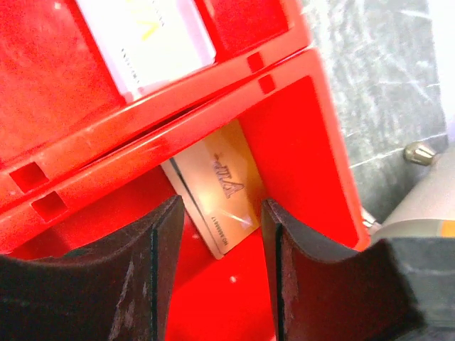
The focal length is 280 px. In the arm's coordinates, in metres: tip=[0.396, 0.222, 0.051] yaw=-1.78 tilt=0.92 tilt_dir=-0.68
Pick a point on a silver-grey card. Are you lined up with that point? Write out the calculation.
Silver-grey card: pixel (146, 35)
Spot straight below the gripper: (196, 189)
Gap right in the picture ≈ -0.035 m
Gap up in the picture ≈ 0.087 m
Picture right, in the arm's axes = (cos(yaw), sin(yaw)) = (cos(-1.78), sin(-1.78)) = (-0.208, -0.978)
Picture up, in the arm's axes = (-sin(yaw), cos(yaw)) = (0.978, -0.208)
Move = gap right × picture right + gap up × picture up = -0.035 × (-0.208, -0.978) + 0.087 × (0.978, -0.208) = (0.092, 0.016) m
Goal = tip + move = (0.396, 0.222) + (0.092, 0.016) = (0.488, 0.238) m
Length of the move = √(0.092² + 0.016²) = 0.093 m
Lined up (within 0.02 m)? 0.093 ≥ 0.02, so no
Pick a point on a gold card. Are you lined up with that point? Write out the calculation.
Gold card: pixel (220, 186)
Spot straight below the gripper: (196, 189)
Gap right in the picture ≈ 0.018 m
Gap up in the picture ≈ 0.001 m
Picture right, in the arm's axes = (cos(yaw), sin(yaw)) = (cos(-1.78), sin(-1.78)) = (-0.208, -0.978)
Picture up, in the arm's axes = (-sin(yaw), cos(yaw)) = (0.978, -0.208)
Move = gap right × picture right + gap up × picture up = 0.018 × (-0.208, -0.978) + 0.001 × (0.978, -0.208) = (-0.003, -0.018) m
Goal = tip + move = (0.396, 0.222) + (-0.003, -0.018) = (0.393, 0.204) m
Length of the move = √((-0.003)² + (-0.018)²) = 0.018 m
Lined up (within 0.02 m)? 0.018 < 0.02, so yes
